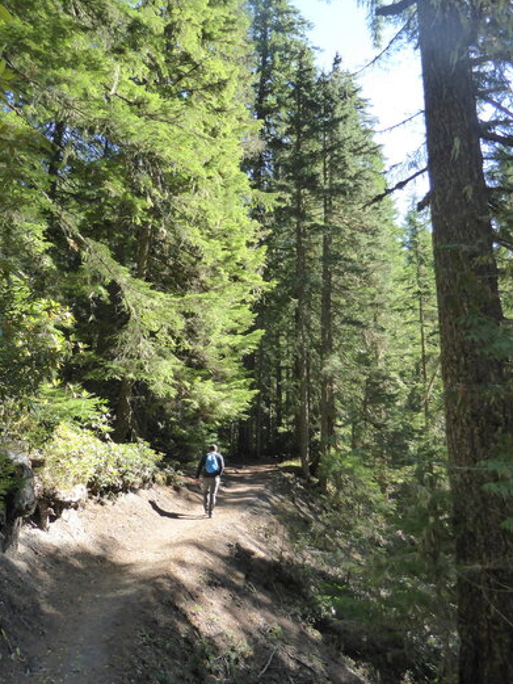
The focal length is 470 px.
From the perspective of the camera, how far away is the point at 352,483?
48.7 feet

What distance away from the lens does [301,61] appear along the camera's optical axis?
2199cm

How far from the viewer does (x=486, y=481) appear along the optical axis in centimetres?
504

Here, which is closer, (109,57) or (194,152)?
(109,57)

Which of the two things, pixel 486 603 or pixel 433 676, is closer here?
pixel 486 603

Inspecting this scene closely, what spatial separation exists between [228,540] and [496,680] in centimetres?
593

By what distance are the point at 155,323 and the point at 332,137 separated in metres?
14.9

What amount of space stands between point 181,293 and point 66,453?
20.9ft

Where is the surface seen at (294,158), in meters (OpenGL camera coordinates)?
(1.63, 7.90, -19.84)

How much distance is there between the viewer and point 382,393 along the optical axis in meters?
18.1

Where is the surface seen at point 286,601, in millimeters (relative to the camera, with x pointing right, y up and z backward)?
(574, -4983, -9204)

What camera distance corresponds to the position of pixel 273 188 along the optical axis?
20.2 metres

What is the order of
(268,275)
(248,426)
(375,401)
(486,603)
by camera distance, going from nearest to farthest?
(486,603) < (375,401) < (268,275) < (248,426)

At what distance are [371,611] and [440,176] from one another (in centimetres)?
548

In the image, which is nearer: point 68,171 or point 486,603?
point 486,603

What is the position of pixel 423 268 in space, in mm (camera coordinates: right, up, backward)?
(9617, 4268, -27071)

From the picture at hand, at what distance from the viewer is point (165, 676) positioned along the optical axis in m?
5.31

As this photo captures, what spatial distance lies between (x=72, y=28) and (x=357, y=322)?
1500cm

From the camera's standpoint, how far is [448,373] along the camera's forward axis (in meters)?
5.47

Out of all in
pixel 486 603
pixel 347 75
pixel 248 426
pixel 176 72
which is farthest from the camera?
pixel 248 426

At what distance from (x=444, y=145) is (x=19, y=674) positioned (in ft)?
24.4

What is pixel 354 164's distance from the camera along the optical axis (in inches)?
828

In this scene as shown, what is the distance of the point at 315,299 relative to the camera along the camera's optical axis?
74.2 feet
